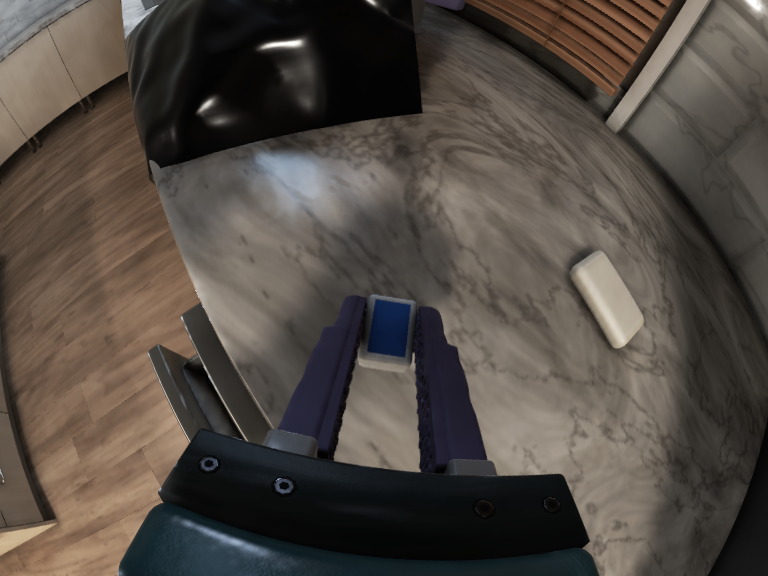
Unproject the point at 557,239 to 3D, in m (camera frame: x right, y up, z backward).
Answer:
(0.164, 0.046, -0.275)

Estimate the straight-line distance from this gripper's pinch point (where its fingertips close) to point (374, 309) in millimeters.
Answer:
11

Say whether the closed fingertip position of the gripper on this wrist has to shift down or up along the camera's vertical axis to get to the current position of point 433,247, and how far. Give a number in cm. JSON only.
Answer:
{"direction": "up", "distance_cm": 4.6}

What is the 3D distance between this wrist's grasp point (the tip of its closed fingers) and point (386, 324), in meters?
0.011

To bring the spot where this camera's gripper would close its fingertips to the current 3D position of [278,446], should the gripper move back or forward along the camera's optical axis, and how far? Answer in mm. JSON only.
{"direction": "back", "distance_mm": 102}

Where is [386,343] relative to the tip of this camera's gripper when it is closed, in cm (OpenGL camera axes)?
(-0.2, -1.2, 1.5)

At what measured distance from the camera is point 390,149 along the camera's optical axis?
0.293 metres

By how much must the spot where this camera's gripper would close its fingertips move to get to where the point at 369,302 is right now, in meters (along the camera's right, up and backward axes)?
(-0.011, 0.007, 0.004)

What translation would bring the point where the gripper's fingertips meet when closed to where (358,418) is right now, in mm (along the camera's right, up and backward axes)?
(-20, -69, -29)

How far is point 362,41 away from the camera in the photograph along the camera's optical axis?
0.853 feet

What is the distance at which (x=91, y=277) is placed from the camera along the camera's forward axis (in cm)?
107.1

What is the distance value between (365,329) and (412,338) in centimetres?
2.3

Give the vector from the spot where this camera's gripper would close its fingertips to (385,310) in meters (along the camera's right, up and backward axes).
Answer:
(-0.003, 0.003, 0.006)

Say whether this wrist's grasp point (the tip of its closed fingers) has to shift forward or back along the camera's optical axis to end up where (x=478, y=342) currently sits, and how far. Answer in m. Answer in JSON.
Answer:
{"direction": "forward", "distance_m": 0.059}

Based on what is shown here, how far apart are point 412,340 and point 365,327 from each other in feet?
0.078

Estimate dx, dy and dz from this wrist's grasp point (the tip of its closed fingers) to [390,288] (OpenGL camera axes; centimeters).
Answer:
(0.1, 1.4, -6.7)

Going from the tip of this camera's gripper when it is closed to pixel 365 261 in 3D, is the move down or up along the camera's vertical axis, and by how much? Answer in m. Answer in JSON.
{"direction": "up", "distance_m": 0.034}

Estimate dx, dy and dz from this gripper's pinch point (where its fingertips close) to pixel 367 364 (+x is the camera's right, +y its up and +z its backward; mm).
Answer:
(-11, -23, 13)

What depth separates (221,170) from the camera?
0.262 metres

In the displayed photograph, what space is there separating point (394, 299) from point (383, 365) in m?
0.034
